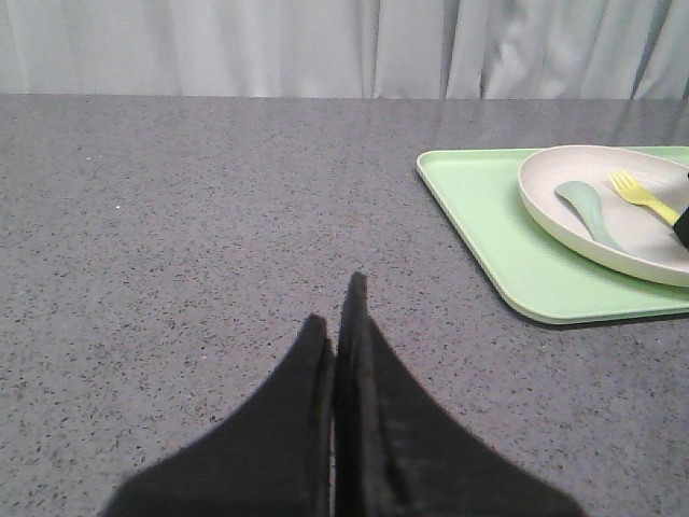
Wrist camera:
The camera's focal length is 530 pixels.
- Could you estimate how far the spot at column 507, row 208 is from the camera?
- roughly 50.5 cm
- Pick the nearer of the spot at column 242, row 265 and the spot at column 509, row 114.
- the spot at column 242, row 265
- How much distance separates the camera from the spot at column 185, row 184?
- roughly 50.3 cm
